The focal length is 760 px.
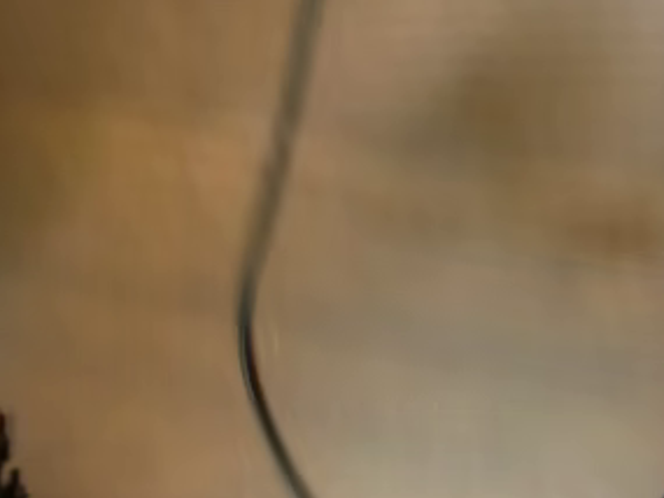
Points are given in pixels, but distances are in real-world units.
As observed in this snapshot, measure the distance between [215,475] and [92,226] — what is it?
13.3 cm

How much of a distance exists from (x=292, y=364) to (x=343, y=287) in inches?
1.80

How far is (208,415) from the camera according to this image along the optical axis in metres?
0.362

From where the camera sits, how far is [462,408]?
1.050ft

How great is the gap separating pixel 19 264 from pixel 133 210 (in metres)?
0.073

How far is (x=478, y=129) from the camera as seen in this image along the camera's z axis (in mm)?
286

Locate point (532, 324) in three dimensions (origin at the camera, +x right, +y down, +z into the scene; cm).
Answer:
(8.0, 3.0, 30.0)

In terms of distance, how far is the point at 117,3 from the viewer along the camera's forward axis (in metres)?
0.318

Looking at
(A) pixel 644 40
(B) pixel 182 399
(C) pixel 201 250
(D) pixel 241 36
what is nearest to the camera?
(A) pixel 644 40

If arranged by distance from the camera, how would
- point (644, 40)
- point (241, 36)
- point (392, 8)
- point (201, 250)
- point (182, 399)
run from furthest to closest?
1. point (182, 399)
2. point (201, 250)
3. point (241, 36)
4. point (392, 8)
5. point (644, 40)

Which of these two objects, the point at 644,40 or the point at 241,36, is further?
the point at 241,36

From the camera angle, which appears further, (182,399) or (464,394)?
(182,399)

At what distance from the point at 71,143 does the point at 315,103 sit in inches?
4.69

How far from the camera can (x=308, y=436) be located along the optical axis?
0.348 m

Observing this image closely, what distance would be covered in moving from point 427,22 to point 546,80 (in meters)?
0.049

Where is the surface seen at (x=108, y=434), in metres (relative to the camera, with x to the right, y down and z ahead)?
(-0.111, 0.092, 0.385)

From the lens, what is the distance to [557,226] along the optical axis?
287mm

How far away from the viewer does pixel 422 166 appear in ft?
0.973

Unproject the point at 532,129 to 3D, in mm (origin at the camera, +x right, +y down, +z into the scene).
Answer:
(76, -45, 280)

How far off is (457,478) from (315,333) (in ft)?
0.289

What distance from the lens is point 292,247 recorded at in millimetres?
324

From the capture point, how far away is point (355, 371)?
0.331 m

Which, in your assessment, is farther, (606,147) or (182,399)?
(182,399)
